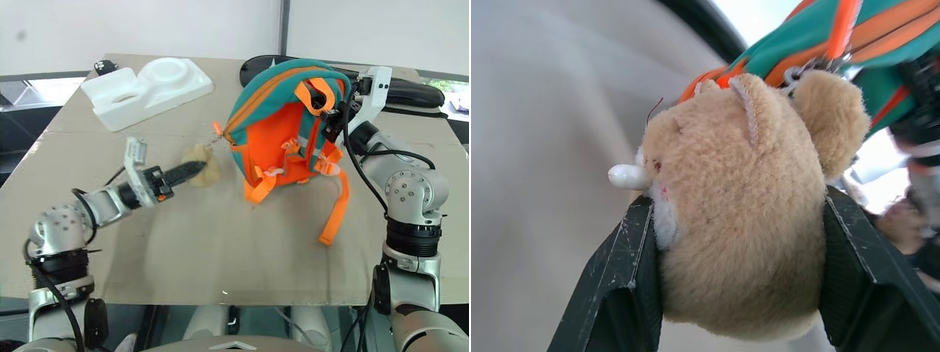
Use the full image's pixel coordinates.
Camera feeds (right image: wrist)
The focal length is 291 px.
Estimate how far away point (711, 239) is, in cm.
7.0
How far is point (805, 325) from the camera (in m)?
0.076
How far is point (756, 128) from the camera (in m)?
0.073
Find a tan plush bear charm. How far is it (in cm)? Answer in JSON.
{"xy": [750, 213], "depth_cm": 7.0}
